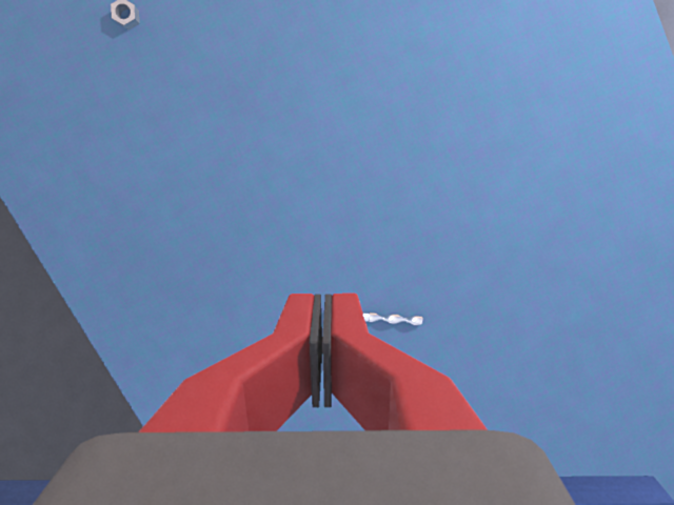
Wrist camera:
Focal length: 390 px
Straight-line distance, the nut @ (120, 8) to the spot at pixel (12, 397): 1.14 metres.
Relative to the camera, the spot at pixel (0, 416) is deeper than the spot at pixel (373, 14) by 0.71 metres.
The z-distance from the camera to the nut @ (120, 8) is 0.28 metres.
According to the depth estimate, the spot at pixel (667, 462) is 0.36 metres from the camera.
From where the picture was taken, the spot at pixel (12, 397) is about 1.01 metres away.
